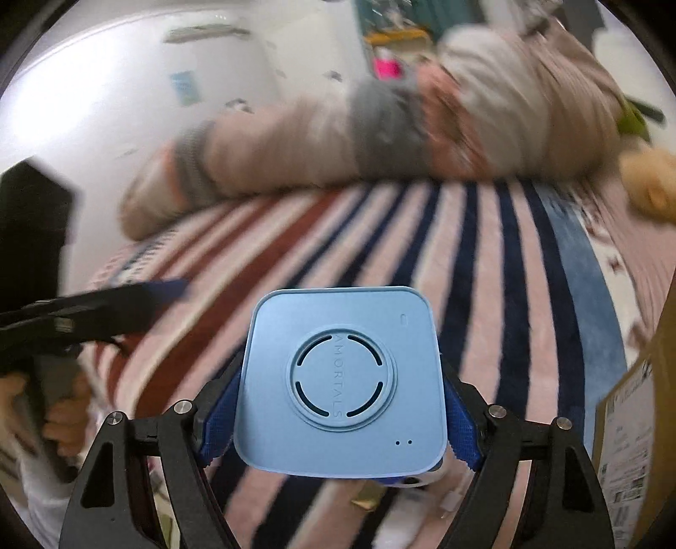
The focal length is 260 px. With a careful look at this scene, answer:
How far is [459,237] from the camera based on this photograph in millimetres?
342

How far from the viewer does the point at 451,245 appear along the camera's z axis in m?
0.332

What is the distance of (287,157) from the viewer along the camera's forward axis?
1.712ft

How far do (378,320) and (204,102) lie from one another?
289.5cm

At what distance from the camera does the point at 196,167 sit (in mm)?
601

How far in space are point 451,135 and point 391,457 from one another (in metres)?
0.525

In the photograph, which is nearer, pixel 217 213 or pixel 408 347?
pixel 408 347

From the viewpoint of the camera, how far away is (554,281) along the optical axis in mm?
235

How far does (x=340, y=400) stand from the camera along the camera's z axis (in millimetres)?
86

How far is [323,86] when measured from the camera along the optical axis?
2.427m

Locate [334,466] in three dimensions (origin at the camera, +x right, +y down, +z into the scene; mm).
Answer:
(-1, 61, 74)

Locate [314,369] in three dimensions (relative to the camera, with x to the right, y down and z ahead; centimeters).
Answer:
(-0.9, 3.0, 9.3)

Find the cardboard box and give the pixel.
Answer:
[634, 422]

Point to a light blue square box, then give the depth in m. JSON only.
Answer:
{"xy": [342, 380], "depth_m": 0.090}

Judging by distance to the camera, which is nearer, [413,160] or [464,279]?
[464,279]

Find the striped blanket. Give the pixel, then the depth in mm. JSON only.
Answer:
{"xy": [423, 237], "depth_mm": 363}

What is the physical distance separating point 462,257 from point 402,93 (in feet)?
1.164

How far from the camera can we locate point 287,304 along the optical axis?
11.2 centimetres

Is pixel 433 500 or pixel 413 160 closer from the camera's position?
pixel 433 500

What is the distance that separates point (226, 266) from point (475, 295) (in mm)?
393
